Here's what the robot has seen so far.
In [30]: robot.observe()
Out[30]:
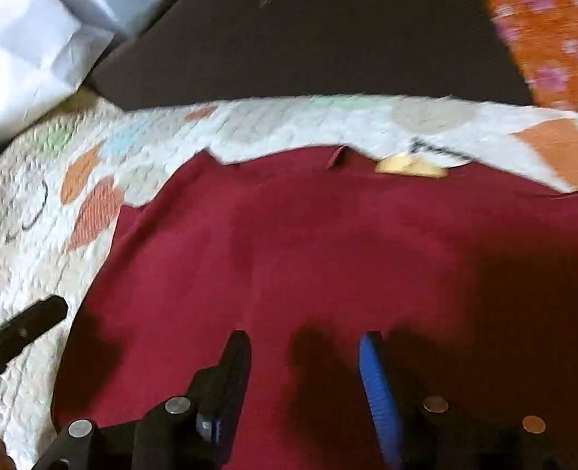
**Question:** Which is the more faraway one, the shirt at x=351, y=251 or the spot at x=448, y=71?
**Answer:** From the camera's viewpoint, the farther of the shirt at x=351, y=251 and the spot at x=448, y=71 is the spot at x=448, y=71.

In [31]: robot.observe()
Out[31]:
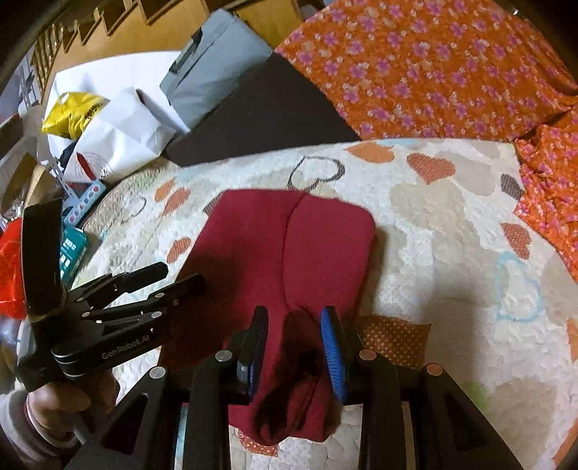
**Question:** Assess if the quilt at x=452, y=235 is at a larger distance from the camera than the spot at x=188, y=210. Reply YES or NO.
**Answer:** NO

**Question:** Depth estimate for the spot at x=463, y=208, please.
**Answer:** The spot at x=463, y=208 sits 23.6 centimeters from the camera.

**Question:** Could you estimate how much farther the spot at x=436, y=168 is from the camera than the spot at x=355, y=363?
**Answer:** Relative to the spot at x=355, y=363, the spot at x=436, y=168 is further back by 21.7 centimeters.

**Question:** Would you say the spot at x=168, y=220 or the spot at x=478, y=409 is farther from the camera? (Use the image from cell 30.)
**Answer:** Of the spot at x=168, y=220 and the spot at x=478, y=409, the more distant from the viewpoint is the spot at x=168, y=220.

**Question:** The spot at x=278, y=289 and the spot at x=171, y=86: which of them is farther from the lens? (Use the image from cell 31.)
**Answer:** From the camera's viewpoint, the farther of the spot at x=278, y=289 and the spot at x=171, y=86 is the spot at x=171, y=86.

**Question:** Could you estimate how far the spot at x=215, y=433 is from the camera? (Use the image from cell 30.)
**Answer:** In camera coordinates, the spot at x=215, y=433 has a depth of 6.8 centimeters.

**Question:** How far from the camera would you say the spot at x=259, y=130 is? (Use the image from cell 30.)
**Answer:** From the lens, the spot at x=259, y=130 is about 30.0 centimeters away.

